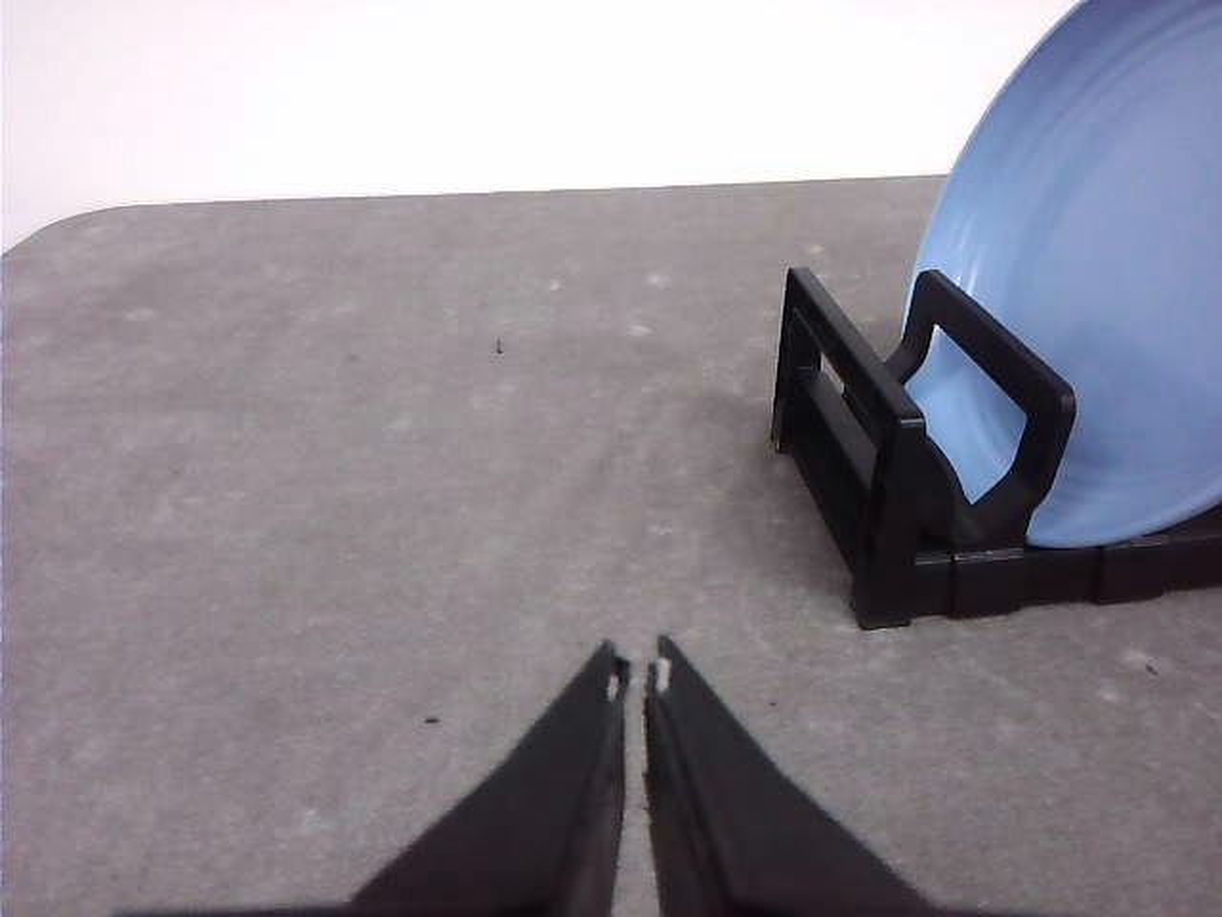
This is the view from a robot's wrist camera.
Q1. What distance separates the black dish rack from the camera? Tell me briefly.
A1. Roughly 26.2 centimeters from the viewpoint.

